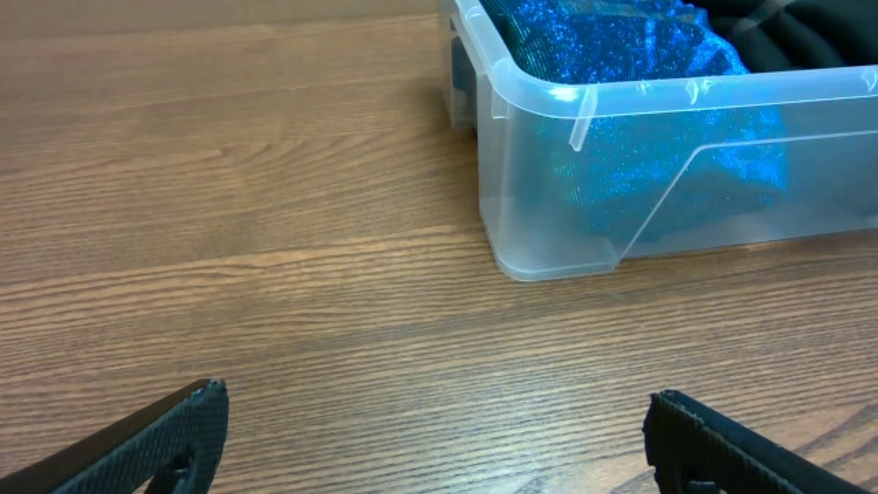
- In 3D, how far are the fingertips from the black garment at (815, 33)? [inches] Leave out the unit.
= 13.0
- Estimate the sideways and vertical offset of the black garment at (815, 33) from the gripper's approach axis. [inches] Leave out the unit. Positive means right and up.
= (9.0, 2.8)
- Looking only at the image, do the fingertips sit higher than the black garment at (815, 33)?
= no
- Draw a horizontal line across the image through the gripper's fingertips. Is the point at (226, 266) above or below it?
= above
